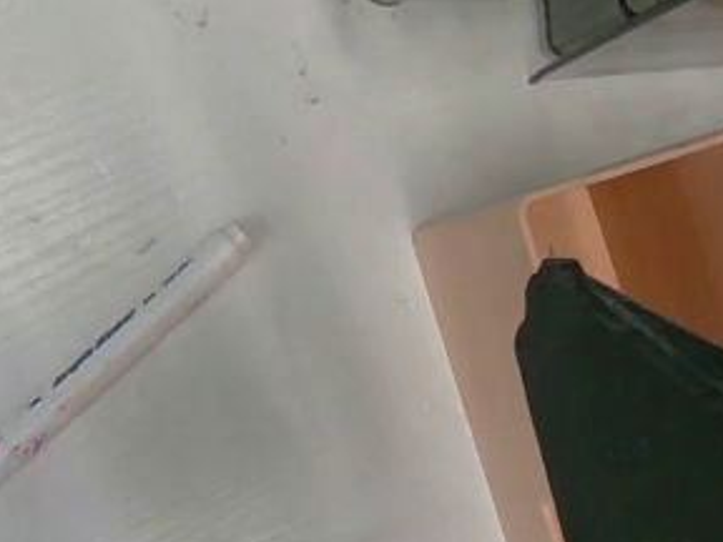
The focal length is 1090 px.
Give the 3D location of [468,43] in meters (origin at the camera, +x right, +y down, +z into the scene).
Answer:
(0.034, -0.075, 0.359)

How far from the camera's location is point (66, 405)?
12.48 inches

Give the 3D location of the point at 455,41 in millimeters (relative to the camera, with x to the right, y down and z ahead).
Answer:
(30, -76, 358)

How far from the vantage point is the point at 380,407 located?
0.345m

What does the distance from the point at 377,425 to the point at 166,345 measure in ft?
0.230

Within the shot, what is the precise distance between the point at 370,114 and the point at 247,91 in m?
0.041

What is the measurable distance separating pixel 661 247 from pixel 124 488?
17.4 cm

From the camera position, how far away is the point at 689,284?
32.7 centimetres

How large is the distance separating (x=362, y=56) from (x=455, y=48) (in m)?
0.032

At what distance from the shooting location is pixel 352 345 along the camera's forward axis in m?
0.344

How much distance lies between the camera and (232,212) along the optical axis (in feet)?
1.105

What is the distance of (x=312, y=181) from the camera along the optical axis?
34.3cm

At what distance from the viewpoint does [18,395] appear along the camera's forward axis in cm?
31.7

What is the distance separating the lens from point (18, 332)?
318mm

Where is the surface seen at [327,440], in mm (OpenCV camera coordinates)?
(-12, 51, 341)

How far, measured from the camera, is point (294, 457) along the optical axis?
338 millimetres

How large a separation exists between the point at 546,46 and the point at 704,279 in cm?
9.7

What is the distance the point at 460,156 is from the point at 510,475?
0.100m
